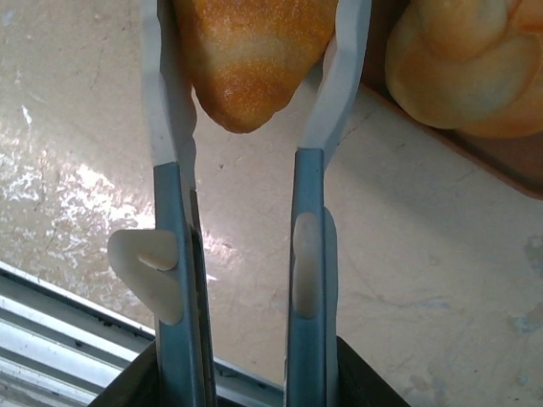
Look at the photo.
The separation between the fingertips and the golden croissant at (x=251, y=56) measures 3.1 inches.
